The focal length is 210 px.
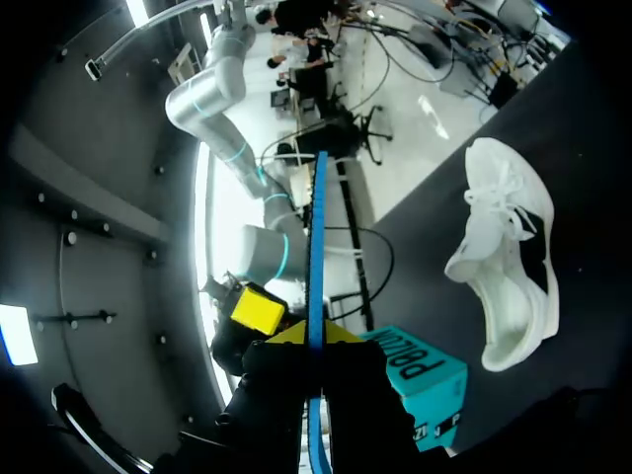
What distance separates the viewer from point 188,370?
2.435 metres

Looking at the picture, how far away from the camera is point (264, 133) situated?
3598 millimetres

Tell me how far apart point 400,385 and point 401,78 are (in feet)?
6.700

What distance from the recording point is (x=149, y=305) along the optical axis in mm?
2257

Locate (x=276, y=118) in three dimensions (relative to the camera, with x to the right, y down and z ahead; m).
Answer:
(-0.808, -2.524, 3.683)

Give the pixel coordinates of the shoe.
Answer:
(509, 257)

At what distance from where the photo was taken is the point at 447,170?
325 mm

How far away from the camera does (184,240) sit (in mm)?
2871

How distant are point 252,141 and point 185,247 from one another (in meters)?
2.301

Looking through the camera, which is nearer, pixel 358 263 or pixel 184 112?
pixel 184 112

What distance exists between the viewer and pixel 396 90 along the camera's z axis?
4.691 feet

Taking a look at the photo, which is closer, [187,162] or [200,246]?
[200,246]

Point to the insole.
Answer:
[316,238]

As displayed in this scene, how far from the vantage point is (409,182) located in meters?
1.670

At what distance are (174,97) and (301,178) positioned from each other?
124.20 inches

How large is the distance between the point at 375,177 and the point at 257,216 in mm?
1953

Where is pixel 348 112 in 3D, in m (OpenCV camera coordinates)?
(0.306, -1.261, 1.722)

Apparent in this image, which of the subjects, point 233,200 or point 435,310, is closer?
point 435,310

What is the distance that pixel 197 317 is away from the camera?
246.6 cm
